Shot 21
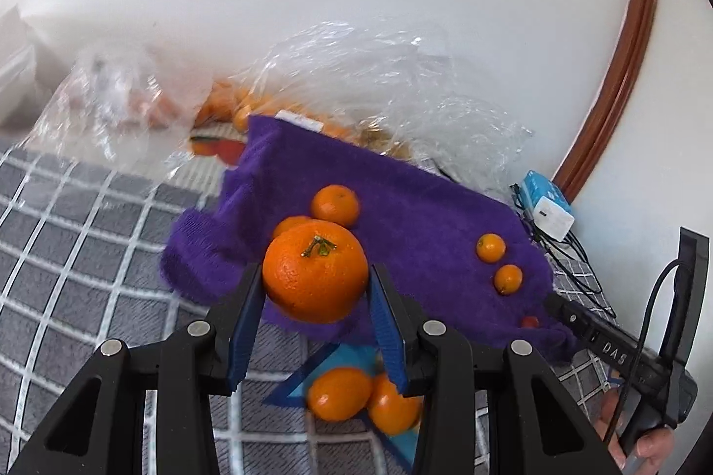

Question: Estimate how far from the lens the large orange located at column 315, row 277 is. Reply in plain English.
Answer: About 9.9cm.

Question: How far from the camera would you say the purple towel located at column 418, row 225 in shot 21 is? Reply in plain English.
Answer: 30.8cm.

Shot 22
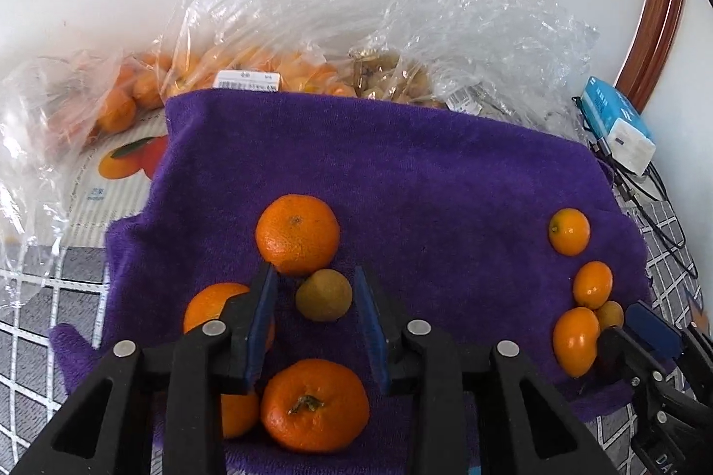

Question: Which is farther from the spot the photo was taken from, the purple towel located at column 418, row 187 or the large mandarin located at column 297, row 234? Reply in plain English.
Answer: Farther: the purple towel

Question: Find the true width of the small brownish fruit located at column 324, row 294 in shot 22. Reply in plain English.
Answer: About 2.7cm.

